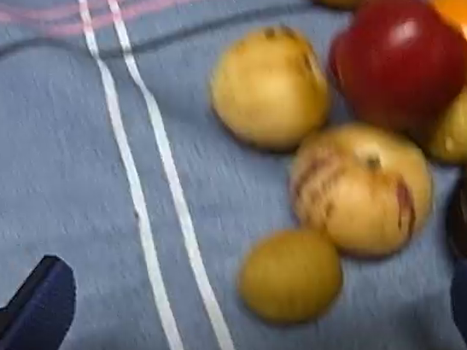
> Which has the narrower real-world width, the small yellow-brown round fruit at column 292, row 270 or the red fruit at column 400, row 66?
small yellow-brown round fruit
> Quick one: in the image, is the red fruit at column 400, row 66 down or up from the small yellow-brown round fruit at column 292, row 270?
up
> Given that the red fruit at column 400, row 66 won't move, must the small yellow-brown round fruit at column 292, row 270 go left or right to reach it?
right
